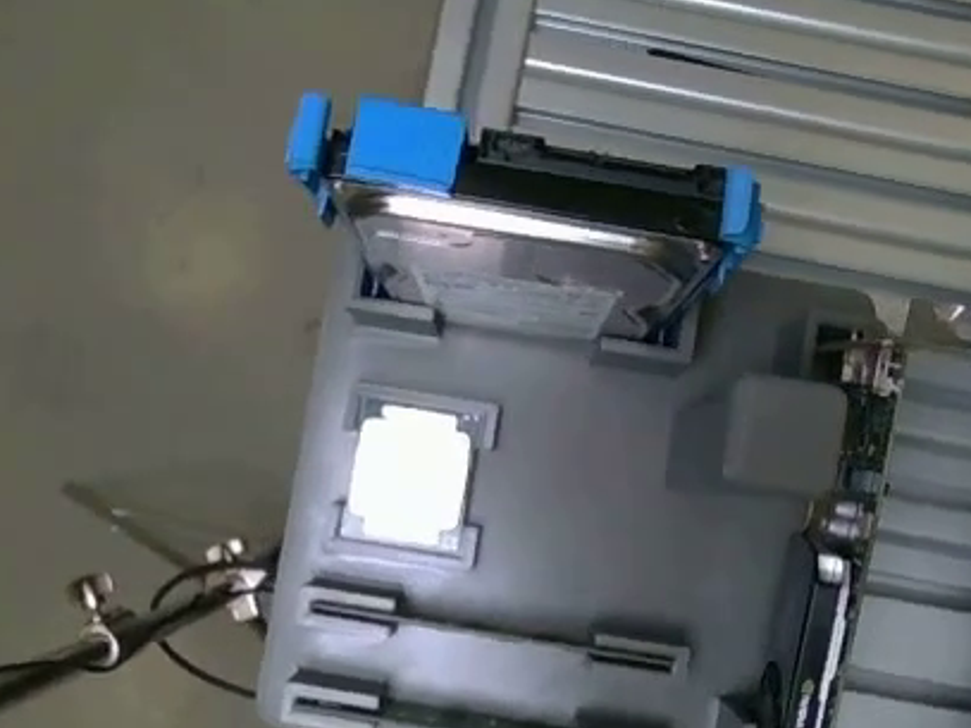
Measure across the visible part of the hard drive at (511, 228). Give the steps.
True span ≈ 11.2 cm
Edges: (310, 190), (732, 271)
Apparent span = √((732 − 310)² + (271 − 190)²) = 430 px
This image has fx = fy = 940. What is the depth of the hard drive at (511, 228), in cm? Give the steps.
Depth = focal length × true span / apparent span = 940 × 11.2 / 430 = 24.5 cm
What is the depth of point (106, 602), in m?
0.56
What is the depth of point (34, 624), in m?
1.21
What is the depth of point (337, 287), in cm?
37.6
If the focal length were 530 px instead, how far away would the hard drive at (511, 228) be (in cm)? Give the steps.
Depth = focal length × true span / apparent span = 530 × 11.2 / 430 = 13.8 cm
